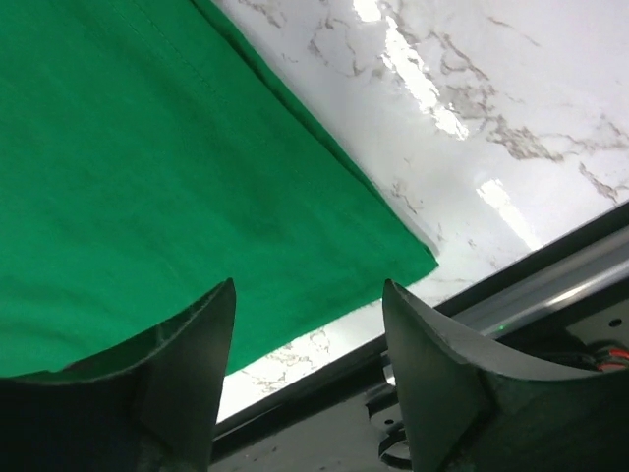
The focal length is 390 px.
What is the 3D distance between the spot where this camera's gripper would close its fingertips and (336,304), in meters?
0.050

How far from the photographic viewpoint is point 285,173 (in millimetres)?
152

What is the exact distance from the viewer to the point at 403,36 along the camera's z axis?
125 millimetres

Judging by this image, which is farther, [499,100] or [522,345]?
[522,345]

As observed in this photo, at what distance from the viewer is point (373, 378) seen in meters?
0.234

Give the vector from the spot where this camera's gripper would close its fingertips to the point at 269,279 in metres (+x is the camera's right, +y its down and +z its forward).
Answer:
(-0.019, 0.000, 0.036)

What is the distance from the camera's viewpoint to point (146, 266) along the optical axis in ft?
0.582

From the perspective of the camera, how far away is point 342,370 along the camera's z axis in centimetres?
23.5

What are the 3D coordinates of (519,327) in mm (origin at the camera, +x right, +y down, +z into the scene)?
(112, 49, 206)

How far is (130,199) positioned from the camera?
156 mm

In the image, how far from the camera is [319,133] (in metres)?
0.144

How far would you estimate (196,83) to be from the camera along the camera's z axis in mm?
131

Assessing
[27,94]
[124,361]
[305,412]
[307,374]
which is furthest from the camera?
[305,412]

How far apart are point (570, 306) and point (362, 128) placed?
0.147m

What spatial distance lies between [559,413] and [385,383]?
7.82 inches

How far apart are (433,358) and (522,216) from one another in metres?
0.115

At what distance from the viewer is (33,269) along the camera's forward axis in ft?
0.577

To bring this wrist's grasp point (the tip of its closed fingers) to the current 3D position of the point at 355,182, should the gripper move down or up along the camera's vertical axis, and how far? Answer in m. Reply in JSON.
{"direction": "up", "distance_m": 0.043}

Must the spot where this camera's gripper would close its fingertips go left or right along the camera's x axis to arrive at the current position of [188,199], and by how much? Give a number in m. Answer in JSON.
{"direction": "left", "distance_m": 0.049}

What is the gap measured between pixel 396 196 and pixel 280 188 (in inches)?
1.91

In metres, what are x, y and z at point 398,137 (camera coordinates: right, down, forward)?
(0.033, -0.038, 0.146)

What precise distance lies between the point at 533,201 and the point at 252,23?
133mm

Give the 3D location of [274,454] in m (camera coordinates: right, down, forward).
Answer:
(-0.029, 0.164, 0.287)

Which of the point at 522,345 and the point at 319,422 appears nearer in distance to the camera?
the point at 522,345

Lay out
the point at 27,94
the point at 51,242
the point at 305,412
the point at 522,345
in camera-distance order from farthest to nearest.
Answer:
the point at 305,412 > the point at 522,345 > the point at 51,242 > the point at 27,94

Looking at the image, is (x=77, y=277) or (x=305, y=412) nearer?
(x=77, y=277)

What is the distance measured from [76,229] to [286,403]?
169mm
